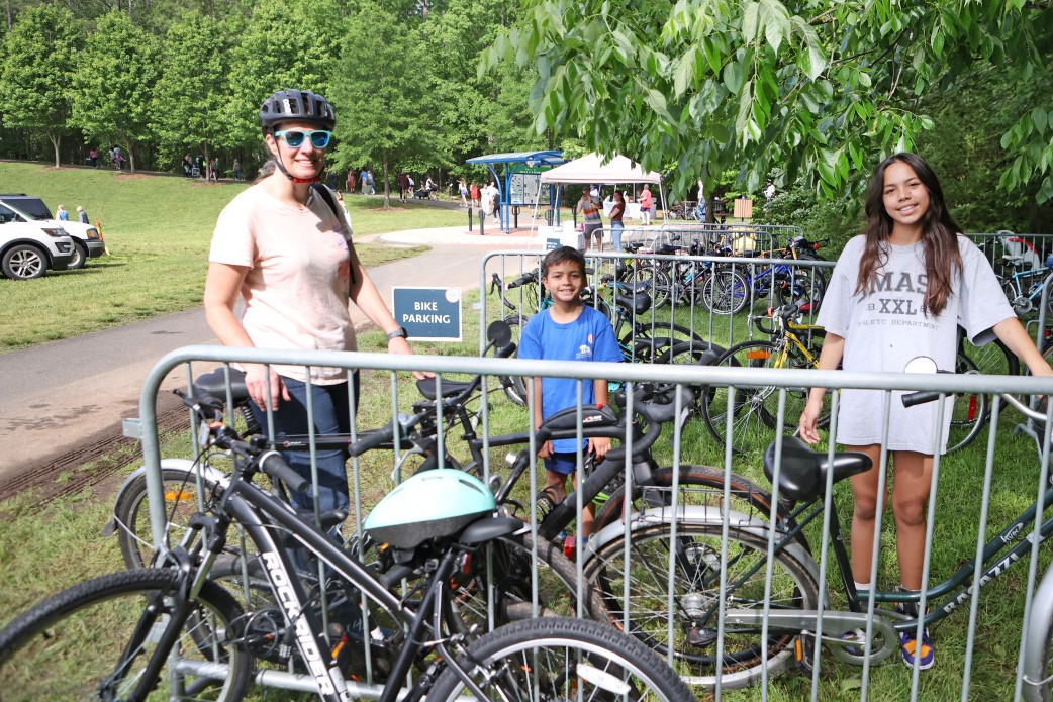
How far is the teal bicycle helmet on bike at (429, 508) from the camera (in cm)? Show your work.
Edges: (374, 541), (477, 478)
Real size ≈ 31.5 cm
Size in pixels = √((477 - 374)² + (541 - 478)²) = 121 px
Focal length ≈ 750 px
Depth = focal length · real size / size in pixels = 750 · 31.5 / 121 = 195.2 cm
